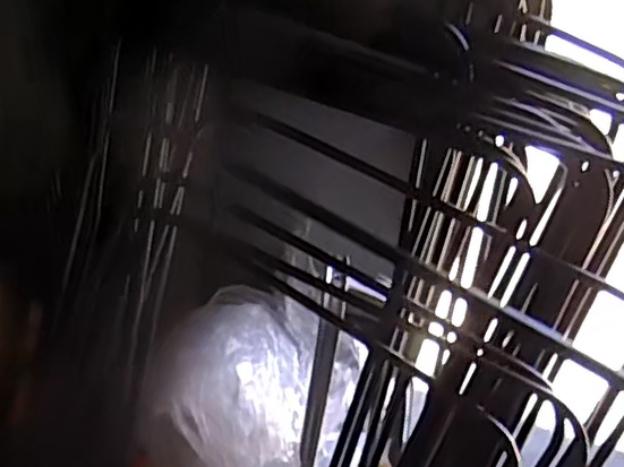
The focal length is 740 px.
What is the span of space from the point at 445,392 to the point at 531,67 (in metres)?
0.328

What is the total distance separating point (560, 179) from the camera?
2.021ft

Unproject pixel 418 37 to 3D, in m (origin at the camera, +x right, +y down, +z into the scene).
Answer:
(0.105, -0.194, 0.740)

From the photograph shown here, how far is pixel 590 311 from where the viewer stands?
64.6 centimetres

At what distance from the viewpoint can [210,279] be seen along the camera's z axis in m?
1.059

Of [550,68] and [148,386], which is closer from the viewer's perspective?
[550,68]

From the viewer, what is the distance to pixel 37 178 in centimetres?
83.9

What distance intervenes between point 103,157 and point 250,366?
0.323 metres

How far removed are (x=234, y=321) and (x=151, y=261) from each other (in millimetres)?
271

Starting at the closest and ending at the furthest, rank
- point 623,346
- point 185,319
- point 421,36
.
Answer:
point 623,346
point 421,36
point 185,319

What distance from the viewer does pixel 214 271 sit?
1050mm

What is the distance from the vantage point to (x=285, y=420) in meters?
0.943

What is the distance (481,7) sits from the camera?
2.206 feet

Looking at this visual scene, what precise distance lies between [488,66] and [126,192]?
0.376 meters

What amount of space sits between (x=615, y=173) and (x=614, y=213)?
0.109ft

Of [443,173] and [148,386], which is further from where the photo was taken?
[148,386]

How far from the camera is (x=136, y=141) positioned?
0.746 meters

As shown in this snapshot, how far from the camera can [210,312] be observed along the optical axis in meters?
1.046

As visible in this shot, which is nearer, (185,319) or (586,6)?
(586,6)

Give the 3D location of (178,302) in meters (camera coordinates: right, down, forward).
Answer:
(-0.190, 0.098, 1.054)

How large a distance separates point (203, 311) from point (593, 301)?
0.578 metres

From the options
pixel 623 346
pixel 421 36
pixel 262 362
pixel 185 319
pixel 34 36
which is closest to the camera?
pixel 623 346

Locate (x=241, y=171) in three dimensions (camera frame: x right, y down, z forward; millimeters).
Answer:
(-89, -79, 947)
